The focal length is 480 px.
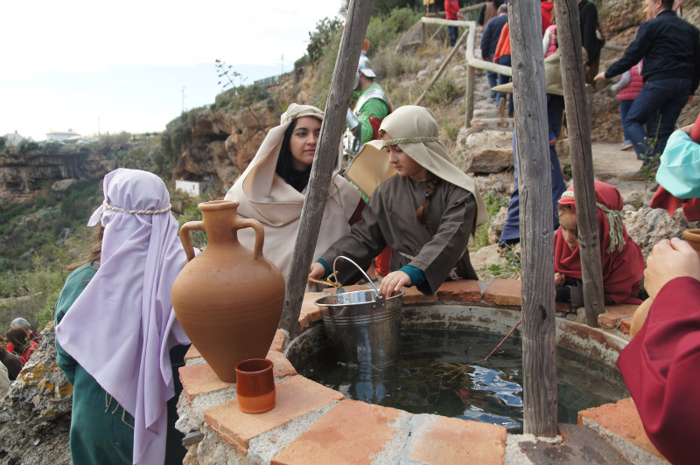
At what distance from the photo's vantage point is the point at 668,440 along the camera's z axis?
1.21 metres

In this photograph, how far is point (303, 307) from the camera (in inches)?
123

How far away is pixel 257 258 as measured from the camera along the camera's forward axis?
79.3 inches

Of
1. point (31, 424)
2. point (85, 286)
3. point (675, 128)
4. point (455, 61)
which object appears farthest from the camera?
point (455, 61)

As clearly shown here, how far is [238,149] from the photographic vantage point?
25625 millimetres

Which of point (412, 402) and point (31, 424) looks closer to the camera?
point (412, 402)

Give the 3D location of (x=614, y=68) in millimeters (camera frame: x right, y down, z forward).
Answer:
(2887, -1790, 5191)

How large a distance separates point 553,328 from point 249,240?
233 centimetres

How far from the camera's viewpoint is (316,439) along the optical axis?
162 cm

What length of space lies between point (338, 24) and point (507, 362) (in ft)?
66.2

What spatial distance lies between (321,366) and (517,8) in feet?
7.09

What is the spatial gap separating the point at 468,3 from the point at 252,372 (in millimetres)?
22699

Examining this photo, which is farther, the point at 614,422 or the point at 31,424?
the point at 31,424

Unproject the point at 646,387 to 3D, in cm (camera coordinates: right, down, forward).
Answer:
(79, 41, 127)

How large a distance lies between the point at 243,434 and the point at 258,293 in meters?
0.52

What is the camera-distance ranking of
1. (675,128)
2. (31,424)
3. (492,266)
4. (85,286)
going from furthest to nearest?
(675,128) > (492,266) > (31,424) > (85,286)

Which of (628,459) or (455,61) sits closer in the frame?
(628,459)

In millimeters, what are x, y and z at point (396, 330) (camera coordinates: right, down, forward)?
(266, 560, 2707)

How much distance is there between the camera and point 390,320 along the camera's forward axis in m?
2.63

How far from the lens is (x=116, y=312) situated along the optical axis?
86.4 inches

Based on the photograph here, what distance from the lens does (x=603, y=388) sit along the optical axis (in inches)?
99.7

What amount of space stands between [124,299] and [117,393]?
42 cm

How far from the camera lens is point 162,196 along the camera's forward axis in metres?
2.39
